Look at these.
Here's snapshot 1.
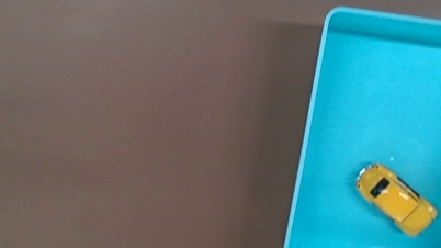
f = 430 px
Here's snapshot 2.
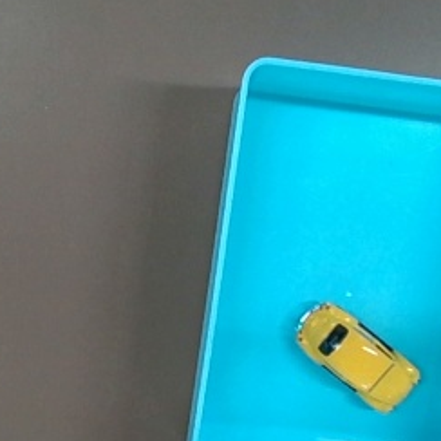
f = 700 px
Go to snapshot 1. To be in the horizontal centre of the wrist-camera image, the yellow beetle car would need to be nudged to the left.
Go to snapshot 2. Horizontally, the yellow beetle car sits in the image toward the right.
